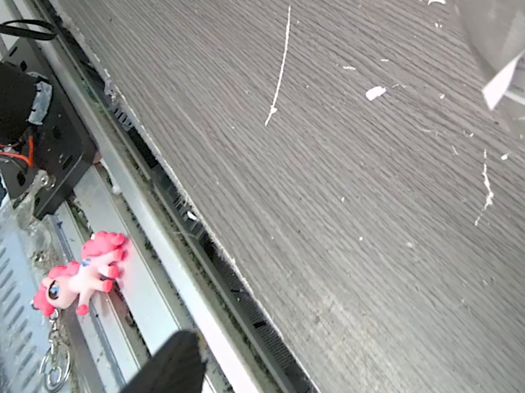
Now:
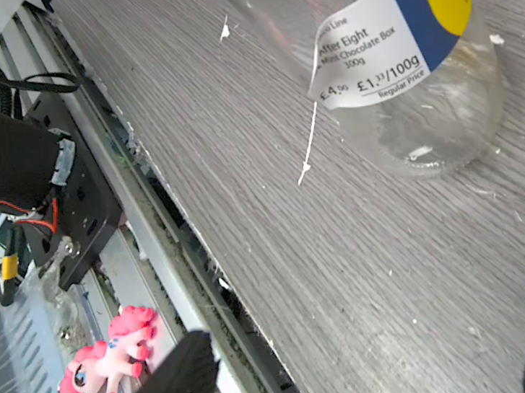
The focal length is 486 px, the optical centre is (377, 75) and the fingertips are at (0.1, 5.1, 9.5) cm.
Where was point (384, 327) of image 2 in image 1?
[334, 244]
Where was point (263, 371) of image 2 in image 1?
[224, 287]
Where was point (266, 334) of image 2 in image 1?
[229, 254]
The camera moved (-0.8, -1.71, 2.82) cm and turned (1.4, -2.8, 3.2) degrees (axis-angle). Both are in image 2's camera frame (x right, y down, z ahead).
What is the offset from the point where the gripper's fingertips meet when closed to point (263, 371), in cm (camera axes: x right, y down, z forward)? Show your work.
Same point in image 1: (224, 287)
Lens distortion: small
Corrected for the turn = (224, 287) rotated by (-1.4, 2.8, -3.2) degrees = (260, 306)
Parallax in y = 306 − 371 = -65 px
Pixels from centre = 306 − 75 = 231 px
Depth = (focal length × move down − pixels from centre × move ahead) ÷ parallax = (486 × (-1.71) − 231 × 2.82) ÷ (-65) = (-831.06 − 651.42) ÷ (-65) = -1482.48 ÷ (-65) = 22.8 cm
Right of the camera ≈ -5.3 cm
Down from the camera ≈ 13.0 cm
From the fingertips = (right, down, depth) − fingertips = (-5.3, 13.0, 22.8) − (0.1, 5.1, 9.5) = (-5.4, 7.9, 13.3) cm
Between the fingers? no
